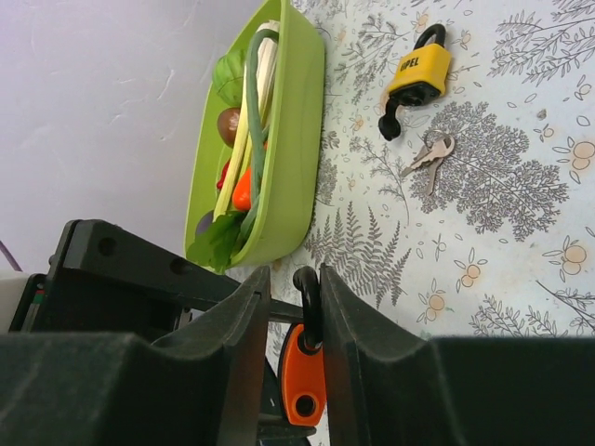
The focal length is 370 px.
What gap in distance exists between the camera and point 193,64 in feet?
2.13

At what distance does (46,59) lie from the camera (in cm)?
56.2

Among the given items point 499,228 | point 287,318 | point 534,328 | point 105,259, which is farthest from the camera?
point 499,228

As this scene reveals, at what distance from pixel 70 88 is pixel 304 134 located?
0.43 meters

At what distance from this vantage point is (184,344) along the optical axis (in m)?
0.07

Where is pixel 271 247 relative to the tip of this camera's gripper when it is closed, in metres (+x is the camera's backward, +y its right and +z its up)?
(-0.253, -0.028, -0.003)

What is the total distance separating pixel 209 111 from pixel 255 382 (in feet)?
1.96

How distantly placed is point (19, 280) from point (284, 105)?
1.001 feet

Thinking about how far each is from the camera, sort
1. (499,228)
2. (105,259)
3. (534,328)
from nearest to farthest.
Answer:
(105,259), (534,328), (499,228)

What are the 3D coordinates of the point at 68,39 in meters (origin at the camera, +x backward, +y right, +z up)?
(-0.563, -0.358, 0.293)

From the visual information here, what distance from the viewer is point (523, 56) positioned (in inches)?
9.71

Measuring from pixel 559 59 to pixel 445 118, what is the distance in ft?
0.27

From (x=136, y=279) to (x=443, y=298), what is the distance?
0.21 meters

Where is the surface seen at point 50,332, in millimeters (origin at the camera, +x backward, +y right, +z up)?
(-141, -97, -41)

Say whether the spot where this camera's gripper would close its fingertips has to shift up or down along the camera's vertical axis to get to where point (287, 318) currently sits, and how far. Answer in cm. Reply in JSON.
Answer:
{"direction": "down", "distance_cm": 2.6}

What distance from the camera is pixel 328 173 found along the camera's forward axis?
418mm

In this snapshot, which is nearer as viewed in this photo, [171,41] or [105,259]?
[105,259]

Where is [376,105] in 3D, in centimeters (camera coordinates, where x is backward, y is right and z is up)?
(-36.9, 8.0, 12.3)

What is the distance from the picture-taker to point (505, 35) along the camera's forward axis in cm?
26.1

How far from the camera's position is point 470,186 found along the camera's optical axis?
0.26 metres

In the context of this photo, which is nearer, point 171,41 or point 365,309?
point 365,309

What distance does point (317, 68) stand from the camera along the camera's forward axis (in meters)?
0.45

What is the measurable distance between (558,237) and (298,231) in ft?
0.83

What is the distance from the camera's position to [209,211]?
1.810ft

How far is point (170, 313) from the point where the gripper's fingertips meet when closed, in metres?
0.09

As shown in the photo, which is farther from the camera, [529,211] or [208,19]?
[208,19]

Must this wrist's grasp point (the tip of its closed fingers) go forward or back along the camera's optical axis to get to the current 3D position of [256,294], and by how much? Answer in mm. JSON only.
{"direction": "back", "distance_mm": 40}
